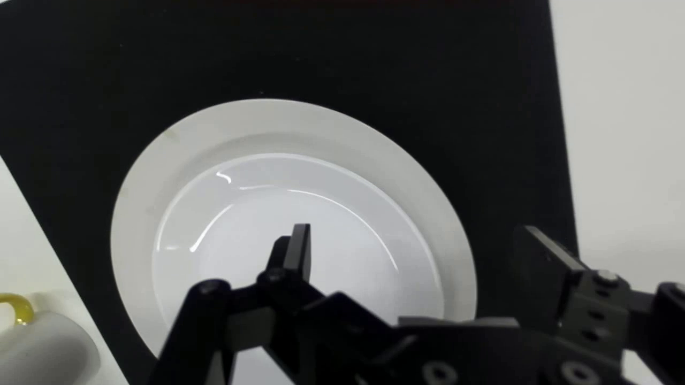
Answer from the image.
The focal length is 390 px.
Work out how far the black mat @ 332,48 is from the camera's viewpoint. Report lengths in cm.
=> It's about 21.5 cm away.
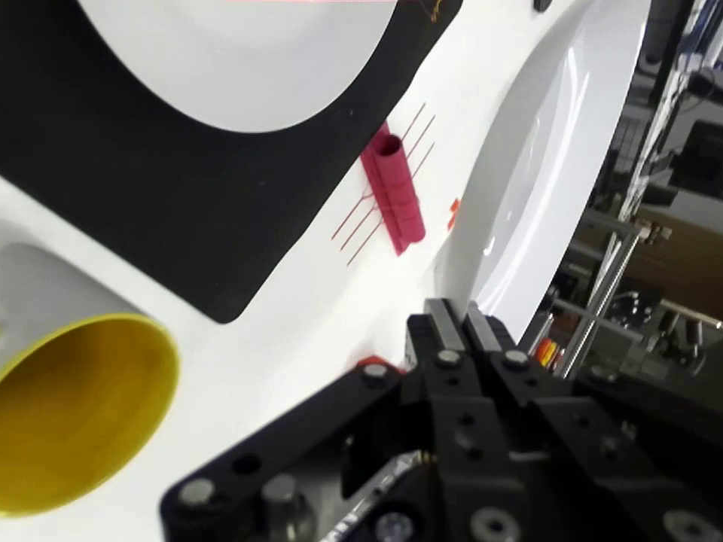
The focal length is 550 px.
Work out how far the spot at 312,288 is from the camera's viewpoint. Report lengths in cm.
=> It's about 48.9 cm away.
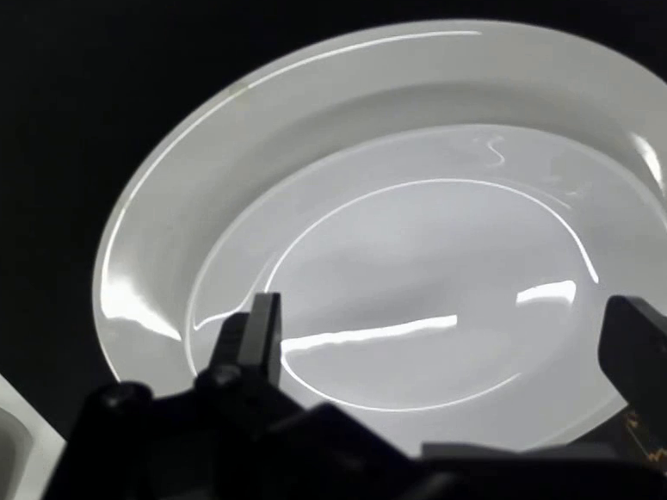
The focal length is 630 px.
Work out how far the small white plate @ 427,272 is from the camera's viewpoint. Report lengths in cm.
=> It's about 24.8 cm away.
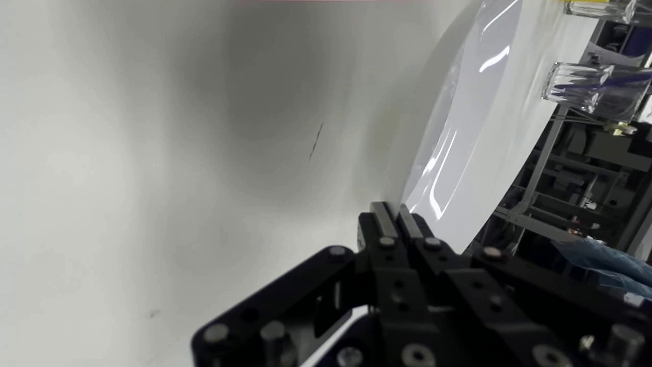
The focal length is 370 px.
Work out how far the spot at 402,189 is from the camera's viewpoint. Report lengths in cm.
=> It's about 16.0 cm away.
